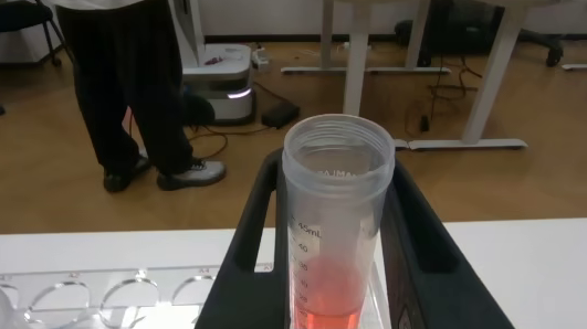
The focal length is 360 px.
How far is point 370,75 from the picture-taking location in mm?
2446

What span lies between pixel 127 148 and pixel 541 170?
1.780 m

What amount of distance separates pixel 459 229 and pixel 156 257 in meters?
0.265

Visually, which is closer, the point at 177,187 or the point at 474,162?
the point at 177,187

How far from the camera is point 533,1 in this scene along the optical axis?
4.228ft

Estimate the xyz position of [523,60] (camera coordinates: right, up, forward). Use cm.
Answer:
(176.4, 80.1, 270.6)

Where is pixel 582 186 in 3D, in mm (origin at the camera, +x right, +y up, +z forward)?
(1241, -92, 1490)

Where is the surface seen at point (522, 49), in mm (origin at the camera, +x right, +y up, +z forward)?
(1894, 956, 2921)

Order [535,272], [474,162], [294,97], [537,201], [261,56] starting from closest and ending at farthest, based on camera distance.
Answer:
1. [535,272]
2. [537,201]
3. [474,162]
4. [294,97]
5. [261,56]

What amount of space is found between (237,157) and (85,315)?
1.473 metres

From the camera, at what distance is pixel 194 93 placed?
1799 mm

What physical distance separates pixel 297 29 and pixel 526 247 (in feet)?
9.765

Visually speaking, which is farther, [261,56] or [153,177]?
[261,56]

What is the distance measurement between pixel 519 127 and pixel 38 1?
9.246 feet

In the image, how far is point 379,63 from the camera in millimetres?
2630

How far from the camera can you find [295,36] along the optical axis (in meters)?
3.049

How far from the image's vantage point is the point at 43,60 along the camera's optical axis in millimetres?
2612

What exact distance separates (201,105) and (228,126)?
0.561 feet

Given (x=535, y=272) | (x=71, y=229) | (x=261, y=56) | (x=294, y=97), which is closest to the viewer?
(x=535, y=272)

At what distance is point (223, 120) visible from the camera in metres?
1.865

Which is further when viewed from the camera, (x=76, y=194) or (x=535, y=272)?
(x=76, y=194)

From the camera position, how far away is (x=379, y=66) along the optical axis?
2591 millimetres

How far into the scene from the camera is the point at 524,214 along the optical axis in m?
1.347
